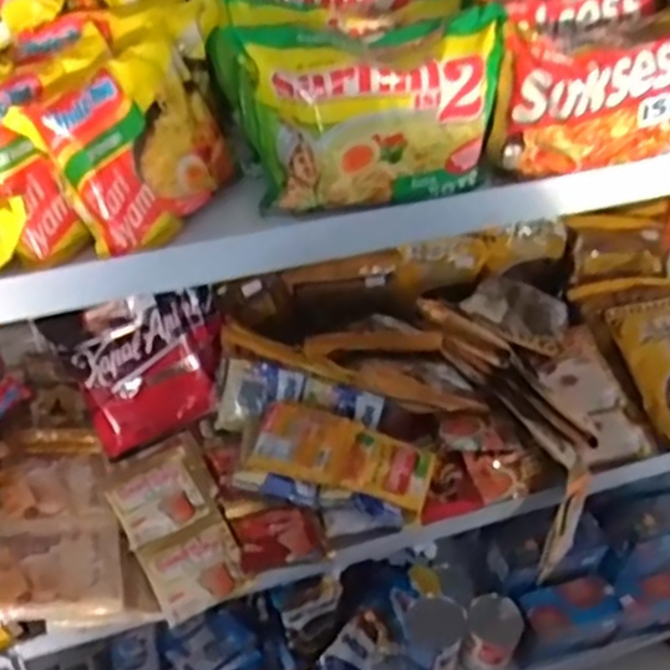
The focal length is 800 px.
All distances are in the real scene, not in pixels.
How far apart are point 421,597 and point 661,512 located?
1.193ft

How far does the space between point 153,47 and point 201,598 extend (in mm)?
454

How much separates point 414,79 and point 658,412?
578 mm

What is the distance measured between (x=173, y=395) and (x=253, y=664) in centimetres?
43.0

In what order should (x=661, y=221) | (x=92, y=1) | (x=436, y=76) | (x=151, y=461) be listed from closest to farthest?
(x=436, y=76) < (x=92, y=1) < (x=151, y=461) < (x=661, y=221)

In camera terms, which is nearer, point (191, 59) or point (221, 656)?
point (191, 59)

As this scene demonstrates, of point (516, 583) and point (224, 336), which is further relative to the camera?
point (516, 583)

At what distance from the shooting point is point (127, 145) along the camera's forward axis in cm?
47.4

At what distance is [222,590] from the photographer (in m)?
0.710

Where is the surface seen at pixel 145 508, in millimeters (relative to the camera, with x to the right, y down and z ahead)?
(-177, 163, 741)

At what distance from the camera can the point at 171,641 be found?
41.35 inches

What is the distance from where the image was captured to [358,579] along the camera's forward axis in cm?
107.3

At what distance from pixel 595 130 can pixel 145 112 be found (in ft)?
0.927

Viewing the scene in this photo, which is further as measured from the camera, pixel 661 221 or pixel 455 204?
pixel 661 221

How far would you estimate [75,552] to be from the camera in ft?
2.338

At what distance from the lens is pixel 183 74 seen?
514mm

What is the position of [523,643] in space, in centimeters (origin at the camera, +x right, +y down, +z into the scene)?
(25.4, 41.5, 106.8)

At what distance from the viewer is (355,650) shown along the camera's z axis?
1050mm

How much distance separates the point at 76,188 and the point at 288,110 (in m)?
0.131

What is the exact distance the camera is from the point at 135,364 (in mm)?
786

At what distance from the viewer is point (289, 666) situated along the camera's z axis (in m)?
1.049

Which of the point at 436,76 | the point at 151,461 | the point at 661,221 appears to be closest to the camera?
the point at 436,76

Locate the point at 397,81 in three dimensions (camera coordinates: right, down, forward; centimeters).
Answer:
(3.7, -14.9, 47.8)
